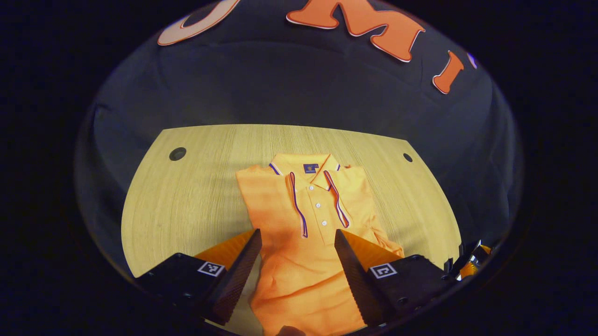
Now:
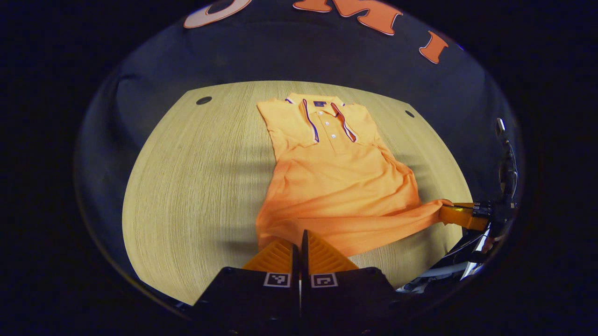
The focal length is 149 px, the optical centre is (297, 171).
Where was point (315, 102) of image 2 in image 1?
[305, 167]
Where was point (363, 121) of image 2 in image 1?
[359, 192]
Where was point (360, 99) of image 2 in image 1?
[355, 146]
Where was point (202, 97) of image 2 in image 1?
[176, 148]
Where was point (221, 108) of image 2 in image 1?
[196, 171]
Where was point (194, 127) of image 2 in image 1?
[169, 199]
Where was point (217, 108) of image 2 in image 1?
[192, 170]
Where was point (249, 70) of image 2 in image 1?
[228, 114]
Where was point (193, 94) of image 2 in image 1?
[166, 141]
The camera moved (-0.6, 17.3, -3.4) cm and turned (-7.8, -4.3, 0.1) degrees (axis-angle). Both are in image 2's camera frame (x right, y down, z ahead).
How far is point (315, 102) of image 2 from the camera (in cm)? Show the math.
Same point in image 1: (305, 167)
Lens distortion: too large to triangulate
Depth by eye ≈ 40.8 cm
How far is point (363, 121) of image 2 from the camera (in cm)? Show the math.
Same point in image 1: (359, 192)
Lens distortion: too large to triangulate
Depth by eye ≈ 37.6 cm
